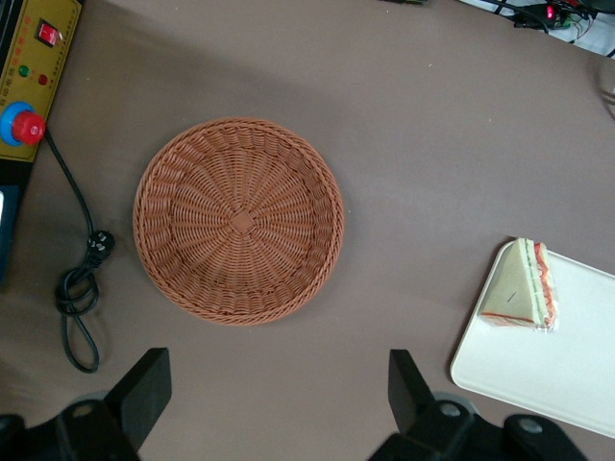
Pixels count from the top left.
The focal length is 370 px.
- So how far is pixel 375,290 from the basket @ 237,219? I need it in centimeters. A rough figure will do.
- Approximately 24 cm.
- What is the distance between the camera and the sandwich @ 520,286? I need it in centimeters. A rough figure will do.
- Roughly 56 cm.
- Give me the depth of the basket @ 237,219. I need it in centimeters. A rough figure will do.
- 56 cm, roughly.
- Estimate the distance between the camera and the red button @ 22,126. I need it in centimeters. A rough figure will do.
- It's 46 cm away.
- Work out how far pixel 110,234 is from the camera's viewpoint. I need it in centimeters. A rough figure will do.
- 55 cm or so.
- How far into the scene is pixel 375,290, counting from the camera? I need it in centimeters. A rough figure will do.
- It's about 60 cm away.
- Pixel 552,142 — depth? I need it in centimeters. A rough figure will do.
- The camera is 59 cm from pixel 552,142.
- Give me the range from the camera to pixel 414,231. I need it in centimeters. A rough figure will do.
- Approximately 59 cm.
